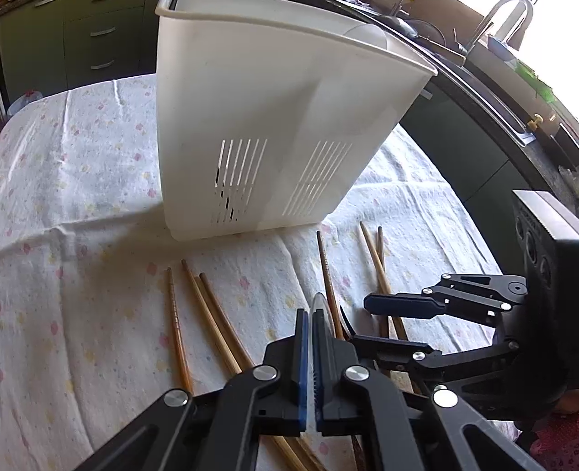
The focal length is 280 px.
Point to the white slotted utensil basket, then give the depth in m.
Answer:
(265,133), 0.133 m

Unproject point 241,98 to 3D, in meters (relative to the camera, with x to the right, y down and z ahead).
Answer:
(-0.021, -0.059, 0.110)

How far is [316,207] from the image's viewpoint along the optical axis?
0.712ft

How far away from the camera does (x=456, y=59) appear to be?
65.9cm

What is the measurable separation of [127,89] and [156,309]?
0.287 meters

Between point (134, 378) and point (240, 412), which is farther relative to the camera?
point (134, 378)

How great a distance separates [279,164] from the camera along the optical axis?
158mm

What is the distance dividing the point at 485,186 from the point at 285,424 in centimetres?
68.2

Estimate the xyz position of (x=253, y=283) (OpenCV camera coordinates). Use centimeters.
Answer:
(-2.5, 3.4, 19.7)

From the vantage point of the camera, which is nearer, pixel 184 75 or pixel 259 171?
pixel 184 75

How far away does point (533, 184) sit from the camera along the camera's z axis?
0.428 meters

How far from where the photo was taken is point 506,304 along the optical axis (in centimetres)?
14.9

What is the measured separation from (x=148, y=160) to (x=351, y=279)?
0.209 meters

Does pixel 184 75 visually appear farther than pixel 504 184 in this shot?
No

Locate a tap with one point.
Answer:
[487,19]

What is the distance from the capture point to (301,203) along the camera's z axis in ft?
0.668

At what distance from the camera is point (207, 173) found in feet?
0.476

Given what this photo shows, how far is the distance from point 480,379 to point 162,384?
0.188m

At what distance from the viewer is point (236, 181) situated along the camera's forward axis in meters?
0.160
